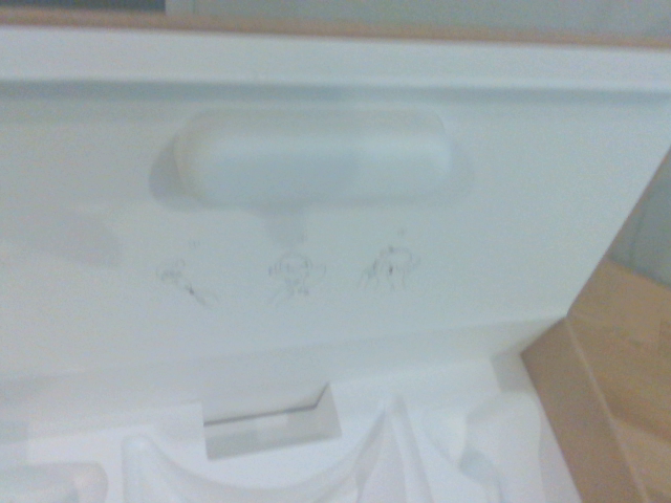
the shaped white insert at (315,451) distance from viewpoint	473 mm
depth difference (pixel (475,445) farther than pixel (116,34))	270 mm
